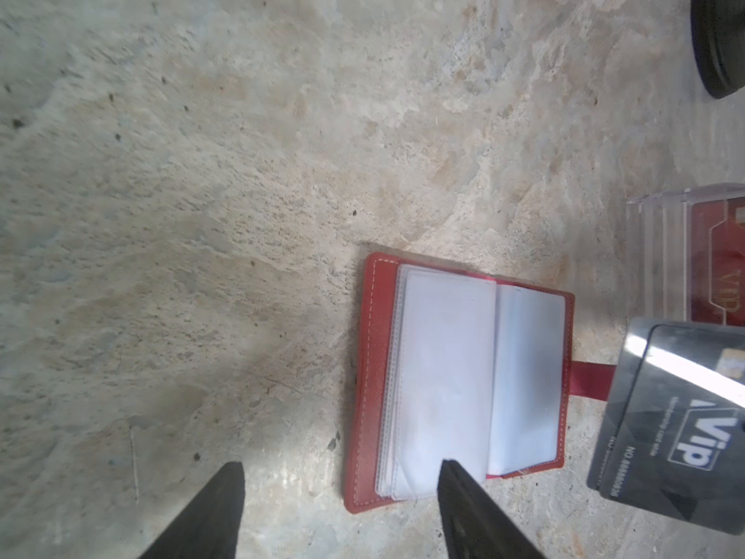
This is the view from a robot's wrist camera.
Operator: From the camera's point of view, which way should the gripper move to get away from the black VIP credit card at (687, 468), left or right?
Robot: left
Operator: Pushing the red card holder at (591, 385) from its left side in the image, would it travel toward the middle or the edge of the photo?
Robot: the edge
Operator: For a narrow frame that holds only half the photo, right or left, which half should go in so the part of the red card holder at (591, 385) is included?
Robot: right
